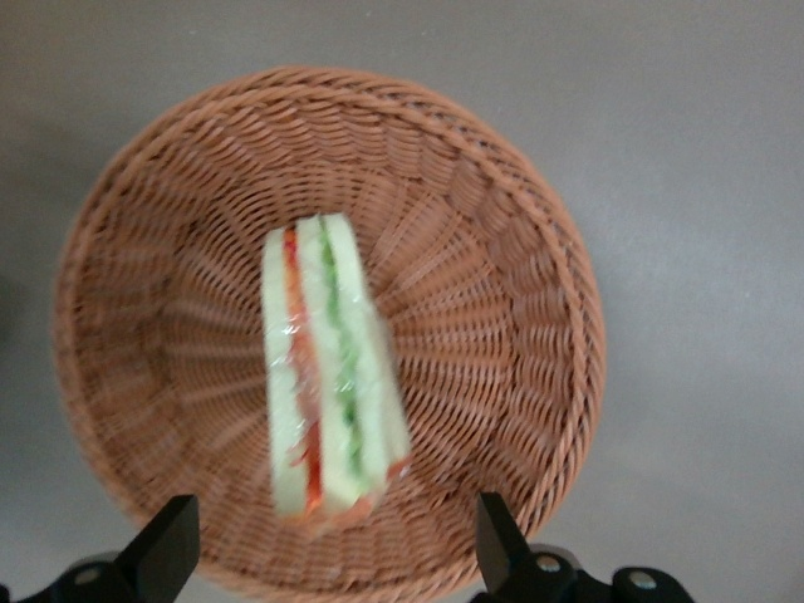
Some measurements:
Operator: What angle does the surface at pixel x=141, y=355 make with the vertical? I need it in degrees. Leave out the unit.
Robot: 30
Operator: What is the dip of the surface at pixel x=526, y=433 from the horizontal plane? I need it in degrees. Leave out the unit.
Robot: 66
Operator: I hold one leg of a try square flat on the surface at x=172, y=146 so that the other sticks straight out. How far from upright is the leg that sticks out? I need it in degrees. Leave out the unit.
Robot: 64
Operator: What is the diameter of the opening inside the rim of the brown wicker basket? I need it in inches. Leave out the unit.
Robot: 11
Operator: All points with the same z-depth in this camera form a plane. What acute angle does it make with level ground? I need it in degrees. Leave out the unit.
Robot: 10
